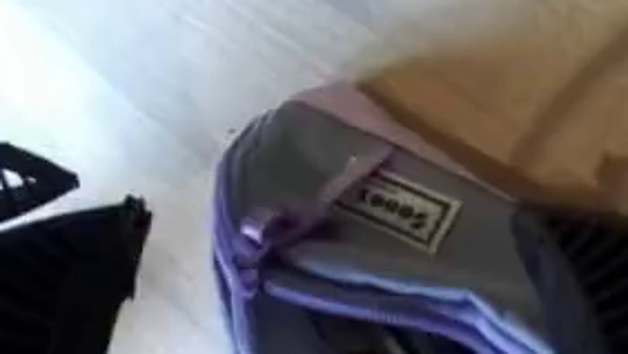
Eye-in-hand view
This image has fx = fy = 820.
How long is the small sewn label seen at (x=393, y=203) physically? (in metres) Maybe 0.03 m.
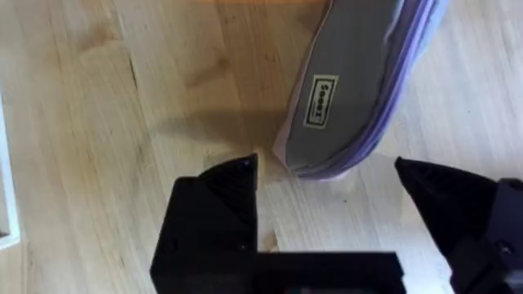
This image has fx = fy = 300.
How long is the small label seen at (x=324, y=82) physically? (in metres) Maybe 0.04 m.
